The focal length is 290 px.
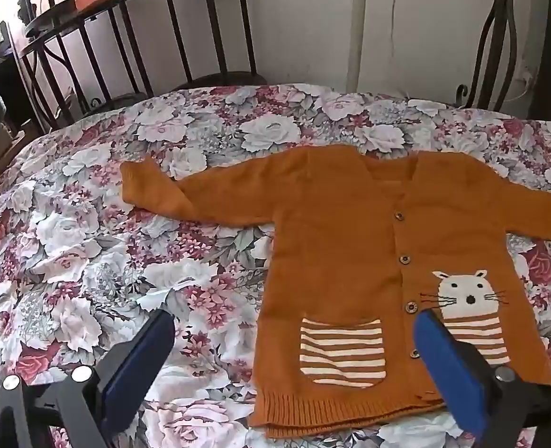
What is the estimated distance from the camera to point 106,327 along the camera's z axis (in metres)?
0.278

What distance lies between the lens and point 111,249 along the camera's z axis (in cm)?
35.5

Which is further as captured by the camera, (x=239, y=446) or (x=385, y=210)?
(x=385, y=210)

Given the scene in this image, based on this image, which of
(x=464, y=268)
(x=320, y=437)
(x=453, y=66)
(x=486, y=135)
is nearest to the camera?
(x=320, y=437)

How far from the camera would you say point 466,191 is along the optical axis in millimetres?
343

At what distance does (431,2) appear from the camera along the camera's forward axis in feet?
1.824

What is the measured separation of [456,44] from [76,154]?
1.020 metres

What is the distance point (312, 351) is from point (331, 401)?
2.09 inches

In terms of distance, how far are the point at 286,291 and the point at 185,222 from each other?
171mm

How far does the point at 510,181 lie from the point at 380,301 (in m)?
0.316

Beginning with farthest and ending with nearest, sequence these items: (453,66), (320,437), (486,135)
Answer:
(453,66) > (486,135) > (320,437)

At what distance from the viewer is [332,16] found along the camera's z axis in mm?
691

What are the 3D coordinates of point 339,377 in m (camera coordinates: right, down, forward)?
(0.056, 0.137, 0.231)

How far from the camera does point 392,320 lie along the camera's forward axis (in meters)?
0.264

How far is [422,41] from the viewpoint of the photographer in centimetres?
65.7

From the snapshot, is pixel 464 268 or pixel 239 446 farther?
pixel 464 268

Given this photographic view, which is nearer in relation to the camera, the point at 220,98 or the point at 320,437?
the point at 320,437

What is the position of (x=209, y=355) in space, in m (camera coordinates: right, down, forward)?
(-0.067, 0.129, 0.262)

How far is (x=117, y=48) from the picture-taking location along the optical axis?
820mm

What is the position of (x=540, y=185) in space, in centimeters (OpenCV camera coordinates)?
(44.0, -7.1, 33.3)

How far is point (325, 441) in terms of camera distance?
7.65 inches

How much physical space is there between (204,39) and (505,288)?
3.360 feet

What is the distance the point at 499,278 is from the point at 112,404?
368 mm
